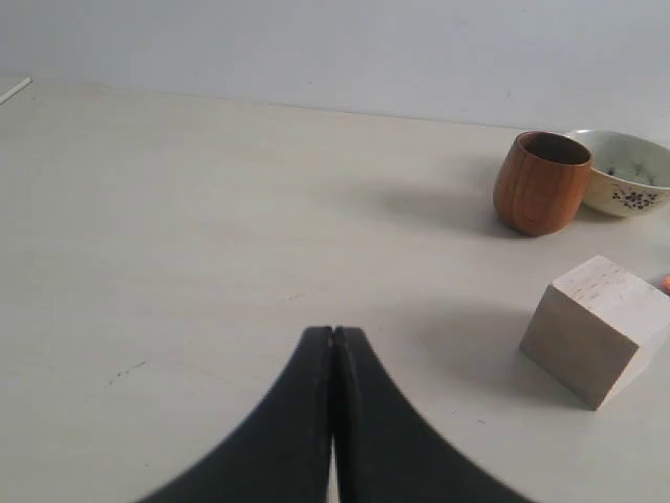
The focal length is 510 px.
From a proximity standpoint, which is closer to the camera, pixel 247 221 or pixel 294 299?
pixel 294 299

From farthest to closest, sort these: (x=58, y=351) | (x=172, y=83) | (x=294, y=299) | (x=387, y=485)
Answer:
(x=172, y=83)
(x=294, y=299)
(x=58, y=351)
(x=387, y=485)

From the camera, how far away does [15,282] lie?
37.8 cm

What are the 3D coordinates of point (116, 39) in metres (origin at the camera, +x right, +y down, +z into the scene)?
(-0.269, -0.235, 0.647)

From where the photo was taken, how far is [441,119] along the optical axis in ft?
2.25

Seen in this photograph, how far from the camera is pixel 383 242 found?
45.1 centimetres

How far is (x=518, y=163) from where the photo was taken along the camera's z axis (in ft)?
1.47

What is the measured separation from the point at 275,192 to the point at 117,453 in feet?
0.93

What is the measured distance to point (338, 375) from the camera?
3.71 inches

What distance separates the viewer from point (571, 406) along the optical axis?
32.1cm

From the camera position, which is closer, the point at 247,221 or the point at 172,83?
the point at 247,221

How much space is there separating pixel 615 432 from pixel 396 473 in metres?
0.30

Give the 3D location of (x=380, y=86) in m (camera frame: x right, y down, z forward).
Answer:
(0.061, -0.182, 0.662)

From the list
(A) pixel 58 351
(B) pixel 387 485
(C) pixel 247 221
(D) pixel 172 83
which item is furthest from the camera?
(D) pixel 172 83

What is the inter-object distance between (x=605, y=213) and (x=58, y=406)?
0.49 m

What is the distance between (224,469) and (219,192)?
0.45m

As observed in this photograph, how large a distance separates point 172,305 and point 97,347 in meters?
0.06

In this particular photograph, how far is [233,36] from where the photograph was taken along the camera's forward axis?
0.64m

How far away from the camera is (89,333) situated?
346 millimetres

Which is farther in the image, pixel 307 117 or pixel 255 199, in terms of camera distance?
pixel 307 117

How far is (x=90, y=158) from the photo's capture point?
1.733 feet

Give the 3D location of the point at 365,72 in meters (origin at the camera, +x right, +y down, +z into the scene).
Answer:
(0.041, -0.196, 0.653)

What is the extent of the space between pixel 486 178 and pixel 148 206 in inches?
13.81
